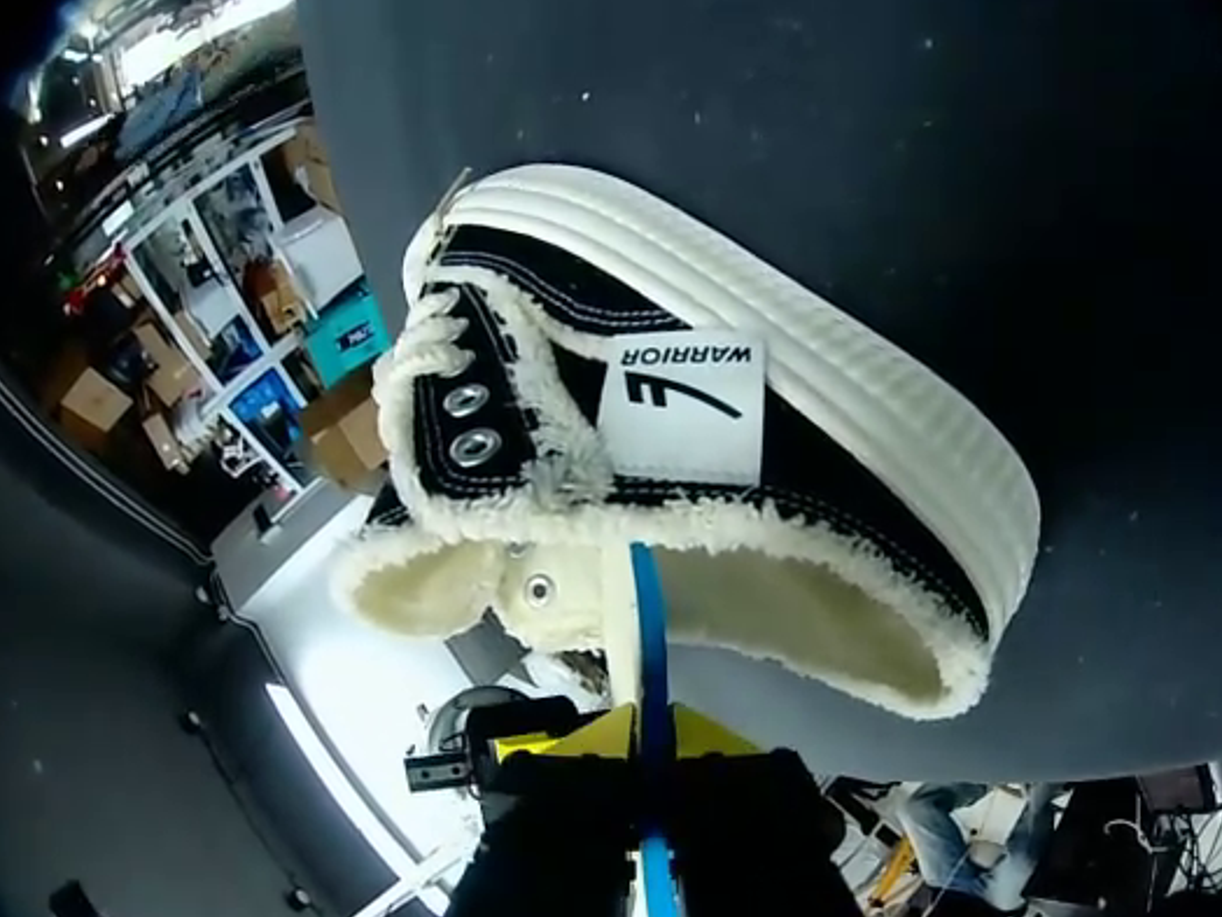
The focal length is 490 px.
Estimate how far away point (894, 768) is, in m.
0.252
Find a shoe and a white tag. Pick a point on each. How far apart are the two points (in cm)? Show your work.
Shoe: pixel (607, 379), depth: about 10.7 cm
White tag: pixel (686, 390), depth: about 10.1 cm
Difference across the image: about 1.8 cm
Depth difference = 10.7 - 10.1 = 0.6 cm
Total distance = sqrt(difference across the image^2 + depth difference^2) = sqrt(1.8^2 + 0.6^2) = 1.9 cm
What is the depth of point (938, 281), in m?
0.083
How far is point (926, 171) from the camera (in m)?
0.067
